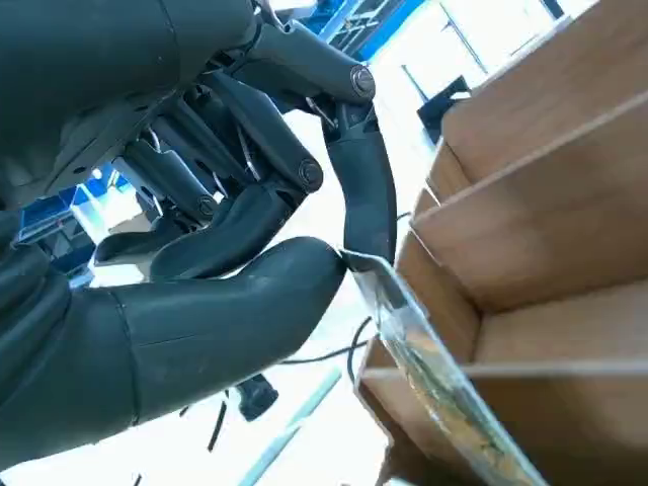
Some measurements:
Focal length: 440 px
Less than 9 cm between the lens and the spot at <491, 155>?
Nope
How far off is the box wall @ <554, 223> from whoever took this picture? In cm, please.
I'd estimate 14.0 cm.
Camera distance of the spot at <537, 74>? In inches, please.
Somewhere near 6.4 in.
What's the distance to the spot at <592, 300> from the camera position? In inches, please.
That's 5.7 in.
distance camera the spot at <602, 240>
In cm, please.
Close to 13.5 cm.
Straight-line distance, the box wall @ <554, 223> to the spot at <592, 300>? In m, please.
Somewhere around 0.032 m.
